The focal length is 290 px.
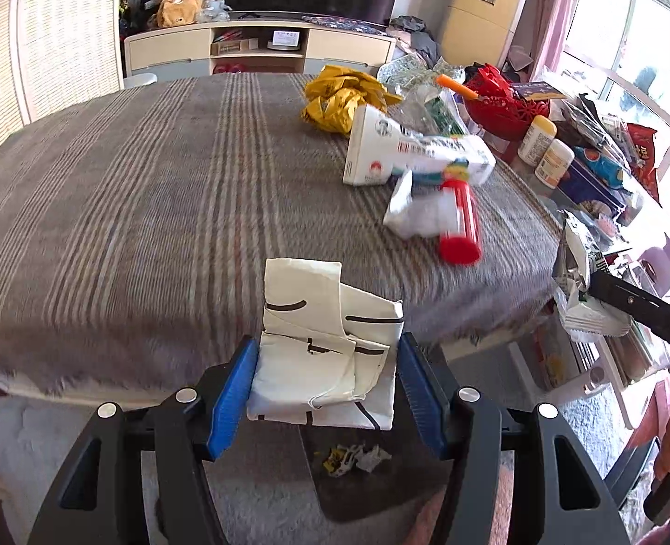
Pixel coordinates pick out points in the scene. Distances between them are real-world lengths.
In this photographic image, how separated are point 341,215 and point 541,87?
0.625 metres

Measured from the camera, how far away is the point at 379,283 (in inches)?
7.30

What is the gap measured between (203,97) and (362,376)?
443 mm

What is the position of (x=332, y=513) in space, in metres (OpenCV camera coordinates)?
(-0.002, 0.402, 0.351)

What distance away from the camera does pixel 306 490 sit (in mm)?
373

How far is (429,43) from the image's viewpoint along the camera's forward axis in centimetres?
134.1

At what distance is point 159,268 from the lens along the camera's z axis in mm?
160

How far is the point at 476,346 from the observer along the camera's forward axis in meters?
0.595

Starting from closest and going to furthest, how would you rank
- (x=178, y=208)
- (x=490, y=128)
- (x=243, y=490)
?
(x=178, y=208), (x=243, y=490), (x=490, y=128)

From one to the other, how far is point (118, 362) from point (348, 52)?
1624 mm

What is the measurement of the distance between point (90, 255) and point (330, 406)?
0.637 ft

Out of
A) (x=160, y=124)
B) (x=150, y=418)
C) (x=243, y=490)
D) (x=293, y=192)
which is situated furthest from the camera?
(x=243, y=490)

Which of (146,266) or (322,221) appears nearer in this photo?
(146,266)

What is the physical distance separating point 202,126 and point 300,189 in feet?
0.570

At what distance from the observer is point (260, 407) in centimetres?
10.2

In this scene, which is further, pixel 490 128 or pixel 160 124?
pixel 490 128

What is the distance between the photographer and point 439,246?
0.206m

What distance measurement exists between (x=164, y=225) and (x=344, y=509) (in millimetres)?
485

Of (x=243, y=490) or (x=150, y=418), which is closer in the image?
(x=150, y=418)

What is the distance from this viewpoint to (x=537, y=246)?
0.255m

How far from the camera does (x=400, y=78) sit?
1343 mm

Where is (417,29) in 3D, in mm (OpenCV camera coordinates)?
(548, -1574, 1307)

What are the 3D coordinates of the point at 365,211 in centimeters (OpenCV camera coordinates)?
(2.5, -5.0, 22.8)
